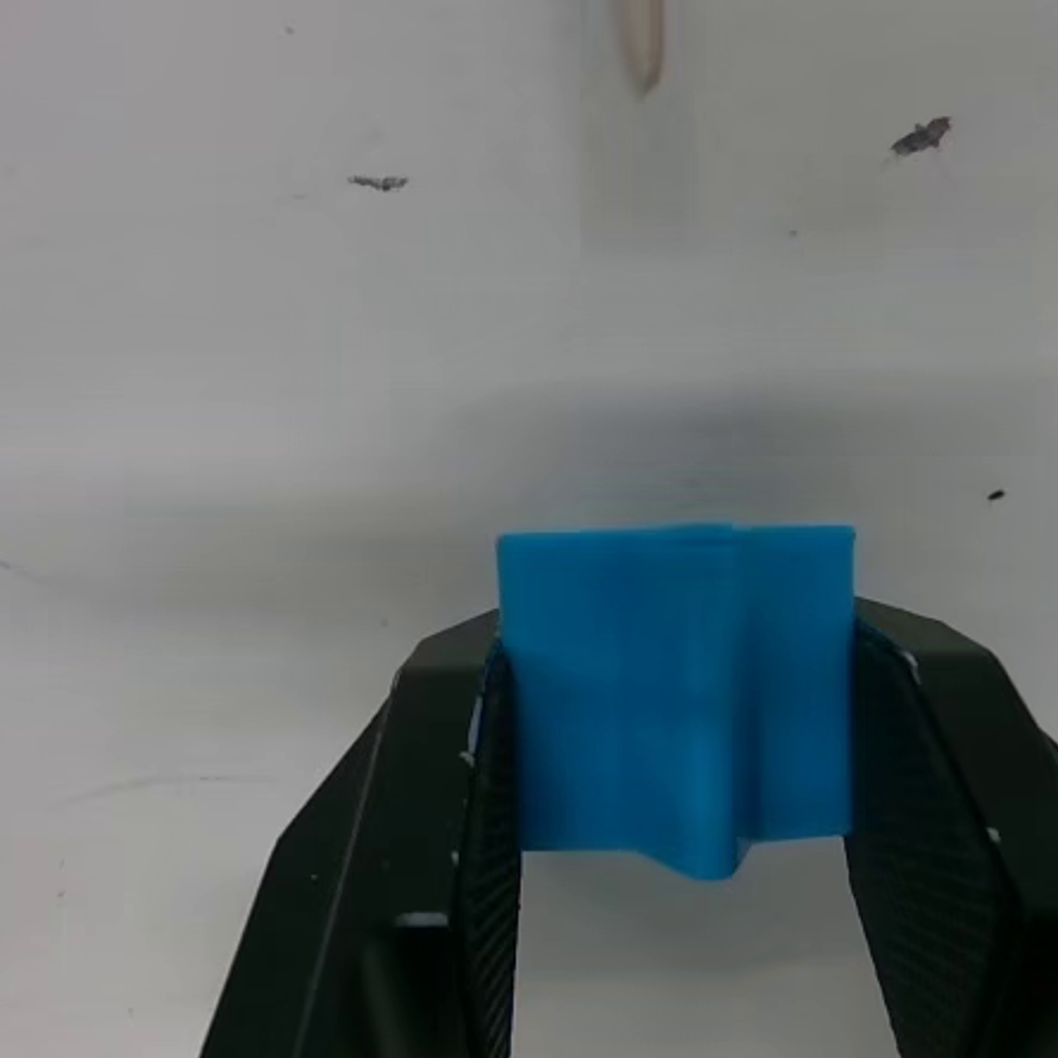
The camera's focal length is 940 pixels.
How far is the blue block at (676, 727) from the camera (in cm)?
7.9
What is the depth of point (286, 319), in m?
0.098
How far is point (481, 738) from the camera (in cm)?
7.1
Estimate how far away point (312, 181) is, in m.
0.098
